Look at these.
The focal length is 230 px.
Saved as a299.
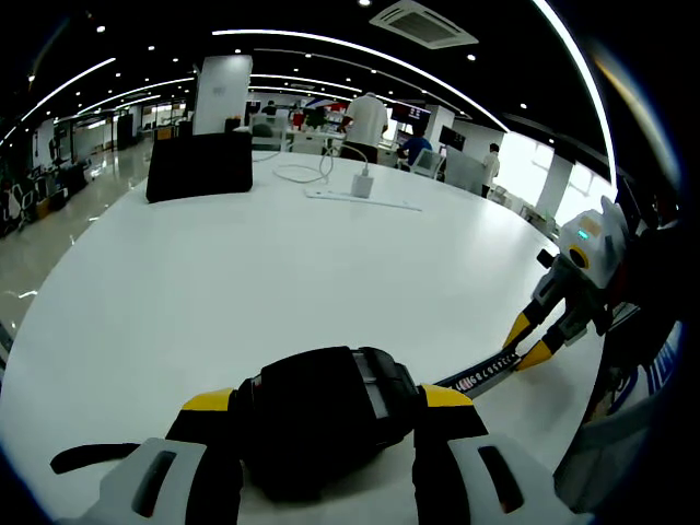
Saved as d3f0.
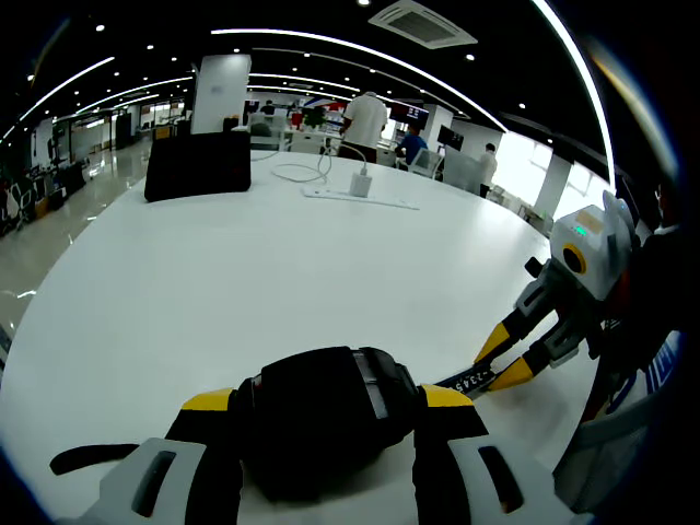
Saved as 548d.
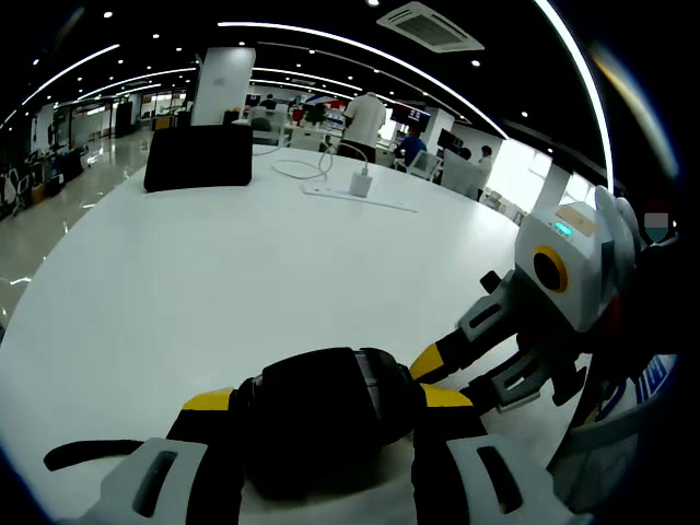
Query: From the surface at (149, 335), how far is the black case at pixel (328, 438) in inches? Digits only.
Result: 6.6
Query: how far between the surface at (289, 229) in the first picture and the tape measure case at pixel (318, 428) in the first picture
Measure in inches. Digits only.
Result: 11.8
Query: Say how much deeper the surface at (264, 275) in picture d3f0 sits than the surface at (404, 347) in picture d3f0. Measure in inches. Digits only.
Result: 1.5
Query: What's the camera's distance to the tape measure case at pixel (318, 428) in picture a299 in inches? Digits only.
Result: 2.4
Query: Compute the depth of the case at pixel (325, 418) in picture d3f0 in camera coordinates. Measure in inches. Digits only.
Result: 2.4
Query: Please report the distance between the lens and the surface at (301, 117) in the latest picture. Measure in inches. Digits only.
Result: 116.8
